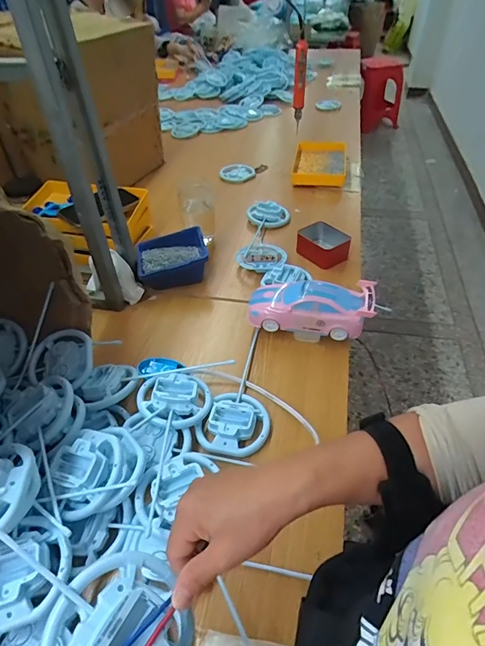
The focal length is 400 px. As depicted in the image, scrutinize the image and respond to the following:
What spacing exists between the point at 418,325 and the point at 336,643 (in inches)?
57.61

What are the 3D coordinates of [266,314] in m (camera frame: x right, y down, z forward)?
(0.039, -0.014, 0.646)

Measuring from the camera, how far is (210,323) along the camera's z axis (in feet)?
2.38

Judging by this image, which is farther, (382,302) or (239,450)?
(382,302)

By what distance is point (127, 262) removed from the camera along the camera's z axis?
73.6 centimetres

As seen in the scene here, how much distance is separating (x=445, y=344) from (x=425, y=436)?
1.37m

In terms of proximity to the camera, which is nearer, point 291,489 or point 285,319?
point 291,489

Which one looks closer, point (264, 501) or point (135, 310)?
point (264, 501)

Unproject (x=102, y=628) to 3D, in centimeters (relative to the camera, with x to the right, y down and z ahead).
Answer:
(-9.4, 20.5, 27.0)

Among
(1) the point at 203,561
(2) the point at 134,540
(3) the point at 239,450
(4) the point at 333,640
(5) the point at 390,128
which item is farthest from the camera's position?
(5) the point at 390,128

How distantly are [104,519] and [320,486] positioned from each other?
30.0 centimetres

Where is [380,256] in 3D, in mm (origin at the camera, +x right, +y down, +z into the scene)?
(589, -286, 1720)

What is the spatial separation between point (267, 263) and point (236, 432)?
13.89 inches

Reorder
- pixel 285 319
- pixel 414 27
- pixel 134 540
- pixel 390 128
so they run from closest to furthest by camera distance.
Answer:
pixel 134 540 → pixel 285 319 → pixel 414 27 → pixel 390 128

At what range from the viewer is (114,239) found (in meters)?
0.71

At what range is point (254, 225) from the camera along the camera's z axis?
885 mm

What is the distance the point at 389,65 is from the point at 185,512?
1.68 meters

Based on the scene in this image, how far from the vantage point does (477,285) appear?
5.213 ft

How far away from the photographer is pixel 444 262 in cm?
167.9

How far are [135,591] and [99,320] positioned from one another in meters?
0.53

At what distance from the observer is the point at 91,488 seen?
0.45 meters

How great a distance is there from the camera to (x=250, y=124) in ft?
4.12

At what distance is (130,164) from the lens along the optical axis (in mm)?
1070
